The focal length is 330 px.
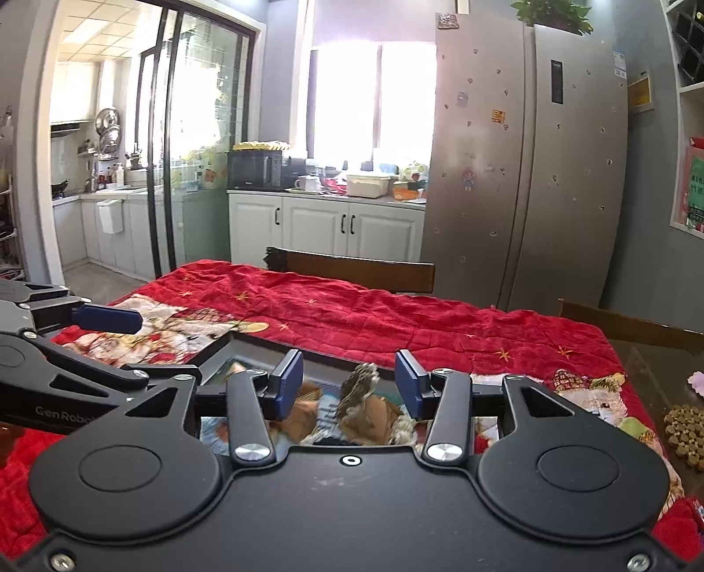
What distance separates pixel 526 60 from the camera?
1016 millimetres

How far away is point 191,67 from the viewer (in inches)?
65.87

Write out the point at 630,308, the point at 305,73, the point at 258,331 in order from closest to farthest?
the point at 258,331, the point at 630,308, the point at 305,73

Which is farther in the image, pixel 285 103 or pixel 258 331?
pixel 285 103

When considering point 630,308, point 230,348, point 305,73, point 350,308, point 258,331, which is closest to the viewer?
point 230,348

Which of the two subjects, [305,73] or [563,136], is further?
[305,73]

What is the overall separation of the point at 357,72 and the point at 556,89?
1500 millimetres

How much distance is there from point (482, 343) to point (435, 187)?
999mm

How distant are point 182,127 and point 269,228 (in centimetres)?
91.2

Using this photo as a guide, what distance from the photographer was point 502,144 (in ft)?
3.885

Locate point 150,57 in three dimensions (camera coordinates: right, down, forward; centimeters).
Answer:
(-228.8, -252.1, 259.4)

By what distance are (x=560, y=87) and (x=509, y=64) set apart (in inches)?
9.46

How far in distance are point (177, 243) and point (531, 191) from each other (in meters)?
2.085

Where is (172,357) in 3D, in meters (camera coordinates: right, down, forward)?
(-0.254, 0.115, 0.410)

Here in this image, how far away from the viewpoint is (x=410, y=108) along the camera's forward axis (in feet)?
6.574

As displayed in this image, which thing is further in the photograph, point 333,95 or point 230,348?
point 333,95

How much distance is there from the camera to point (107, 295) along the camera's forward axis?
2.237 m

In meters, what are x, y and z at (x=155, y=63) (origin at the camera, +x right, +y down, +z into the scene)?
(-1.157, -1.270, 1.379)

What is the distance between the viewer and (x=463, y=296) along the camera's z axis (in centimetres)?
143.8

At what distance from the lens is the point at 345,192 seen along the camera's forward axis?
201.6 centimetres

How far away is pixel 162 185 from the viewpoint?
5.630ft

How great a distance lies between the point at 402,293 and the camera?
82.7 centimetres

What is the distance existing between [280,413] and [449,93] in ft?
4.716
